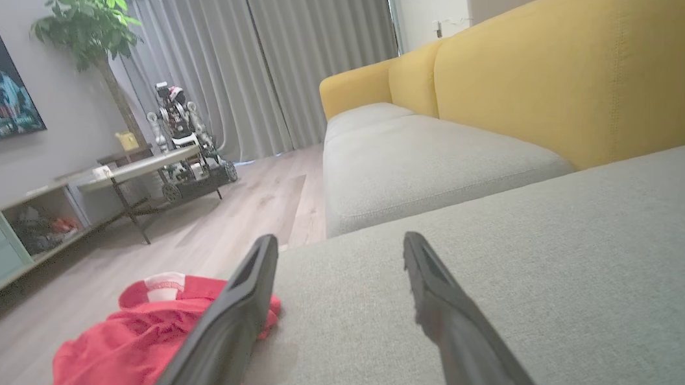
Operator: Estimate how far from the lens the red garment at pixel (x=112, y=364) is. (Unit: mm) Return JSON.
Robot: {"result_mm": 239}
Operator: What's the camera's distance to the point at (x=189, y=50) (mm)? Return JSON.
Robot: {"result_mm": 3354}
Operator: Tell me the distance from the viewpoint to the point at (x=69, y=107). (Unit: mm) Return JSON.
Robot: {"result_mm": 2417}
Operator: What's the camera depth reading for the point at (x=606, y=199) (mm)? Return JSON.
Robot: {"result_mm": 399}
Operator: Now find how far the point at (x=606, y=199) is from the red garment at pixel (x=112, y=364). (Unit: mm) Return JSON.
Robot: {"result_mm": 555}
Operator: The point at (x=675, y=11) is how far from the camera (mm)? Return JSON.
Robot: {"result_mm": 530}
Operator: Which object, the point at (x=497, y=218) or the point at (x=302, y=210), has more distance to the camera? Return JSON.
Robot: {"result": "point at (x=302, y=210)"}
